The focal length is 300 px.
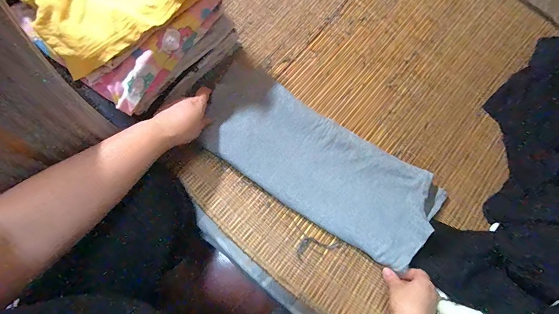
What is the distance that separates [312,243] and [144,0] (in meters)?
0.433

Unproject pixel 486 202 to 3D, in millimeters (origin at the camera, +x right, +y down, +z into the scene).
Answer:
(381, 83, 555)

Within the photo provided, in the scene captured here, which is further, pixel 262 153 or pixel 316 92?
pixel 316 92

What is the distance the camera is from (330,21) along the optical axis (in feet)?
2.081

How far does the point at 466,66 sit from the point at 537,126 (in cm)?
17.5

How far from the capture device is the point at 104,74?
0.398 metres

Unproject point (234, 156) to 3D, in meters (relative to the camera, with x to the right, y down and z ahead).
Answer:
(-0.077, -0.001, 0.510)

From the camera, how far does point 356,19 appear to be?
2.083 ft

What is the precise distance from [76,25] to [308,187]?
399 millimetres

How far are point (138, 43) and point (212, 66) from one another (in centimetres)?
16.0

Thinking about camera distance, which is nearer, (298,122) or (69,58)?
(69,58)

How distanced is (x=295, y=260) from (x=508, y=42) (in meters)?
0.616

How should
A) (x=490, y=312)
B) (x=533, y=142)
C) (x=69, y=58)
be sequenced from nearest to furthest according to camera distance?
(x=69, y=58), (x=490, y=312), (x=533, y=142)

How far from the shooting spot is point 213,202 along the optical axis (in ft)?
1.624

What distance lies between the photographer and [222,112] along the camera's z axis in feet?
1.735

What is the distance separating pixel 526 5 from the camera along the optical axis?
0.620m

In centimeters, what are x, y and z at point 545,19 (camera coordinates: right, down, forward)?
(54.6, -28.3, 61.7)

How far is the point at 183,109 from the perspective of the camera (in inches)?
17.56

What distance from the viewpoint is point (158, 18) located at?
0.409 m

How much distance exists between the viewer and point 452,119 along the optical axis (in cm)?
60.1

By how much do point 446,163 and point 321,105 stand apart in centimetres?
26.4

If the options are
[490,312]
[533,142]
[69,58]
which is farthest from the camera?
[533,142]

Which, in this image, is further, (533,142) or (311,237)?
(533,142)
